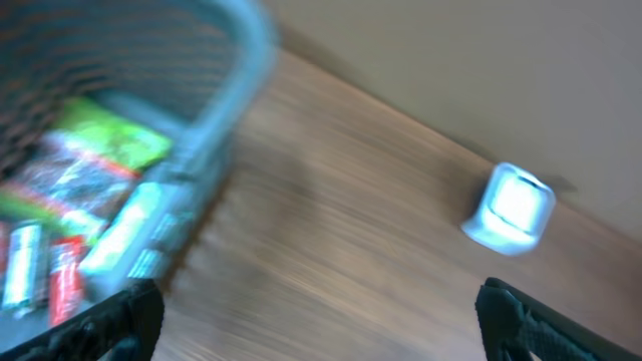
[INFO] fingertip approach offset of the green packet seen at column 125, row 141: 35.0cm.
[INFO] forward gripper travel left to the red packet seen at column 65, row 287: 21.8cm.
[INFO] the red packet seen at column 65, row 287 lateral side vs the fingertips: Left.
